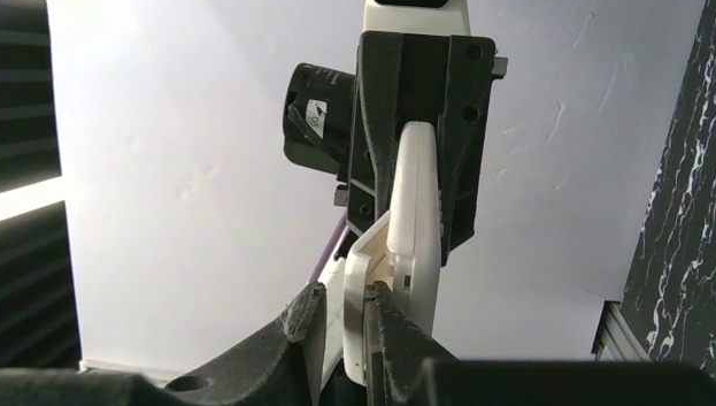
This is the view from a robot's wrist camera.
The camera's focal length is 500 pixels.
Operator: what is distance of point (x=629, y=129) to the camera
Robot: The depth is 69.4 cm.
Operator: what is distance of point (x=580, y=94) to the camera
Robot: The depth is 69.5 cm.
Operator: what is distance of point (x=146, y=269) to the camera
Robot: The depth is 89.5 cm.
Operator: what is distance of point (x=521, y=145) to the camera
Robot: The depth is 72.6 cm.
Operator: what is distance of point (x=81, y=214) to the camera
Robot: The depth is 89.1 cm.
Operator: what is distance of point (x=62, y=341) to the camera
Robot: The depth is 270.9 cm.
